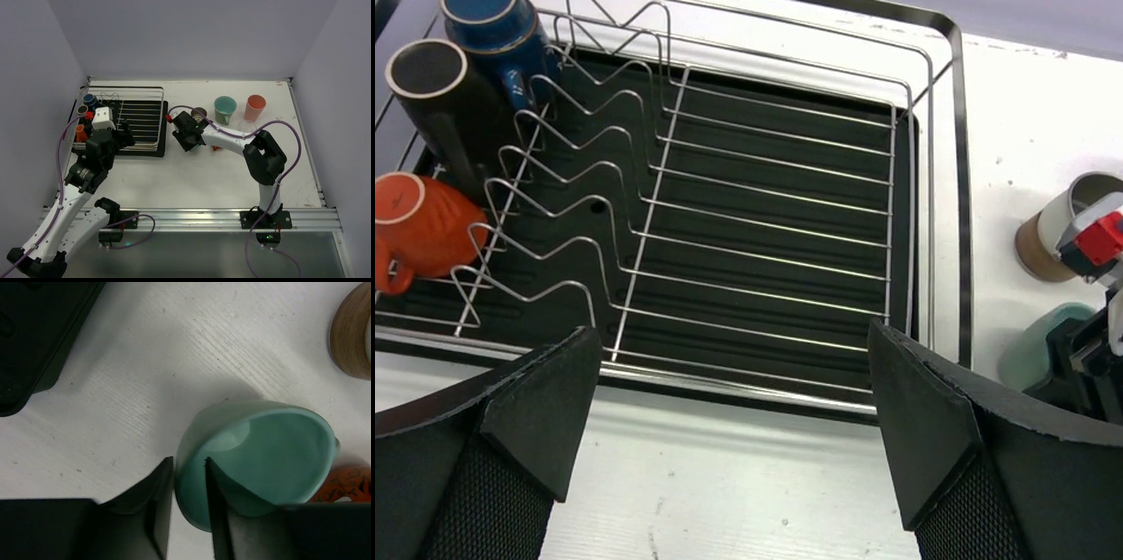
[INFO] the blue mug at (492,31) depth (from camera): 12.5 inches
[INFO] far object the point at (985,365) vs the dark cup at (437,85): The point at (985,365)
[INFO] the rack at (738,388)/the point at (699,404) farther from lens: The point at (699,404)
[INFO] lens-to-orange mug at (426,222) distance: 11.5 inches
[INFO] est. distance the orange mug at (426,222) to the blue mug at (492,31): 5.4 inches
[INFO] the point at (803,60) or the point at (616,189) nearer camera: The point at (616,189)
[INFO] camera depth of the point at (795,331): 14.5 inches
